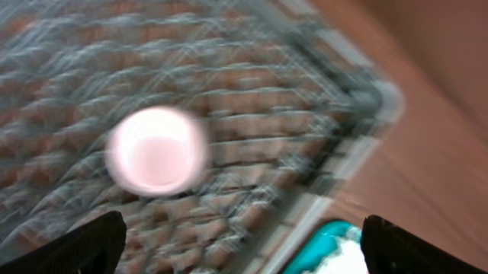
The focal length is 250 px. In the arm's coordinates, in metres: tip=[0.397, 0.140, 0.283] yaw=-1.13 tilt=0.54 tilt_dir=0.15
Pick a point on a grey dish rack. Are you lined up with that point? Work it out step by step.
Grey dish rack: at (246, 62)
Spot straight below the gripper: (212, 170)
Gap right in the picture ≈ 0.049 m
Gap up in the picture ≈ 0.166 m
Picture right, in the arm's axes = (cos(yaw), sin(yaw)) = (cos(-1.13), sin(-1.13)) = (0.427, -0.904)
Picture up, in the arm's axes = (-sin(yaw), cos(yaw)) = (0.904, 0.427)
Move = gap right × picture right + gap up × picture up = 0.049 × (0.427, -0.904) + 0.166 × (0.904, 0.427) = (0.171, 0.027) m
New position = tip + move = (0.397, 0.140) + (0.171, 0.027) = (0.568, 0.167) m
Distance to move = √(0.171² + 0.027²) = 0.173 m
Lined up (within 0.02 m)? 0.173 ≥ 0.02, so no
